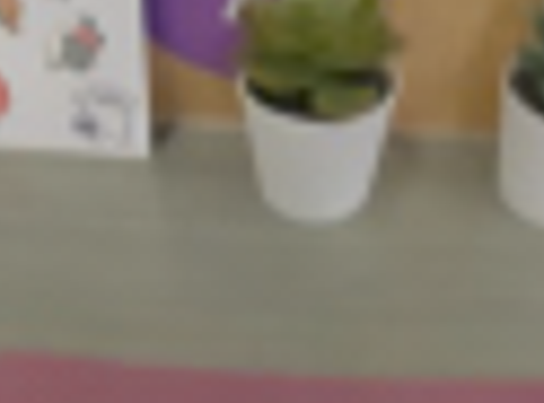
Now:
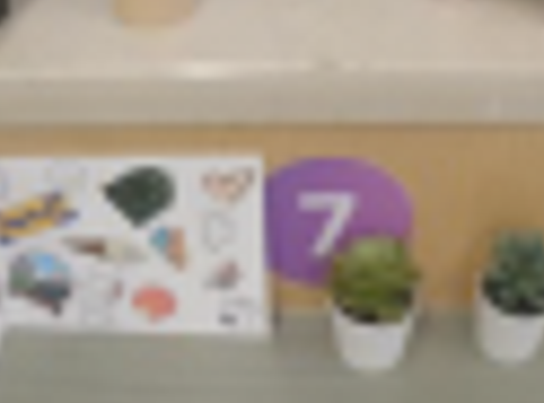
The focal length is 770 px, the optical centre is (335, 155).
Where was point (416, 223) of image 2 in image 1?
out of view
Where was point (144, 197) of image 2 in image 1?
out of view
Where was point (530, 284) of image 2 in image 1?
out of view
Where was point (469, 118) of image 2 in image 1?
out of view
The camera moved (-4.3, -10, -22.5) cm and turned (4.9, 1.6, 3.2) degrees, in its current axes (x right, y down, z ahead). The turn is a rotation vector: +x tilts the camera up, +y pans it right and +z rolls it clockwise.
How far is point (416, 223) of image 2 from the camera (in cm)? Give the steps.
Same point in image 1: out of view, so can't triangulate
Depth: about 54.0 cm
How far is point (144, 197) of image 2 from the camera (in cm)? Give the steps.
Same point in image 1: out of view, so can't triangulate
Depth: about 51.3 cm
